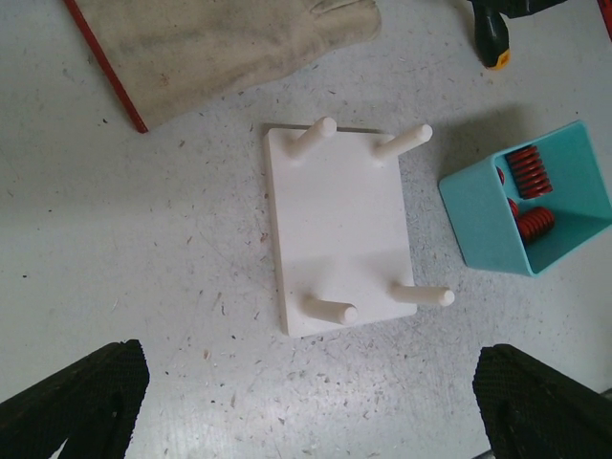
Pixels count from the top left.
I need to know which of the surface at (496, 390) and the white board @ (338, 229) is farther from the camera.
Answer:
The white board @ (338, 229)
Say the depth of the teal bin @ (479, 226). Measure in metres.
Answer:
0.330 m
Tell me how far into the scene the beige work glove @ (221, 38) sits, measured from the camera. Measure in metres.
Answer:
0.271 m
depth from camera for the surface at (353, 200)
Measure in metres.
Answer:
0.307 m
